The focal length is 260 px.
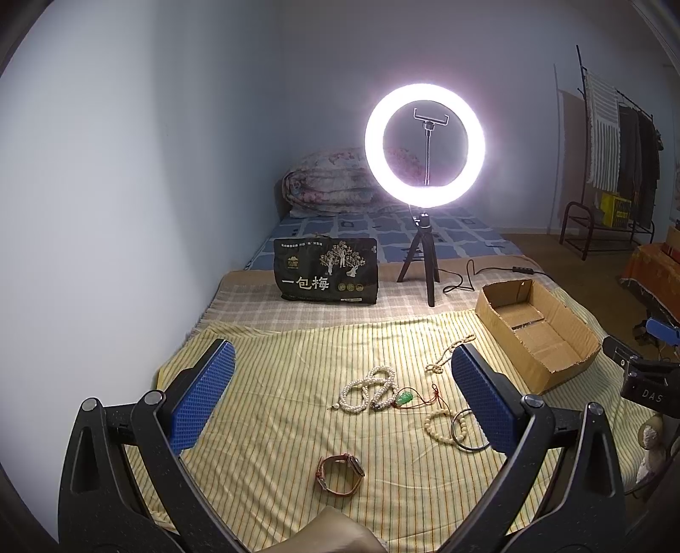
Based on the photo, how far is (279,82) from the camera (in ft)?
4.056

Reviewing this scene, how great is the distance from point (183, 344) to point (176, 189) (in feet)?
1.115

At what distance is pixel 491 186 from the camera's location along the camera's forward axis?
171.1cm

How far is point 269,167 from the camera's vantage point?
1.153 meters

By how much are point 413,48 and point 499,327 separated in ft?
5.977

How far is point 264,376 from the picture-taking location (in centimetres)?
40.5

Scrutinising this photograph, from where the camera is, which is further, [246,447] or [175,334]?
[175,334]

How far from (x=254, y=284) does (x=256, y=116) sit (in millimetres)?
744

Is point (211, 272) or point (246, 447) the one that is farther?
point (211, 272)

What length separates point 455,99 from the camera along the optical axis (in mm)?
404

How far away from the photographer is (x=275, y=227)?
1.238m

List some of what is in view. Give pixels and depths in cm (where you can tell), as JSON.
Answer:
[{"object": "tangled pearl necklace", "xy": [370, 389]}, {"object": "green pendant", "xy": [404, 399], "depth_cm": 35.2}]

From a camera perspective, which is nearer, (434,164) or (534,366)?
(534,366)

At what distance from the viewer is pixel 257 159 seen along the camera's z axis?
994 millimetres

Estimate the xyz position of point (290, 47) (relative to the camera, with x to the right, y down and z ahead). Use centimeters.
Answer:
(-33.8, -148.5, 127.7)

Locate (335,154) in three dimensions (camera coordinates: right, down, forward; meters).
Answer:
(-0.024, -0.564, 1.216)

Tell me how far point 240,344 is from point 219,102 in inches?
27.26

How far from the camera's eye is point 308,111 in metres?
1.510
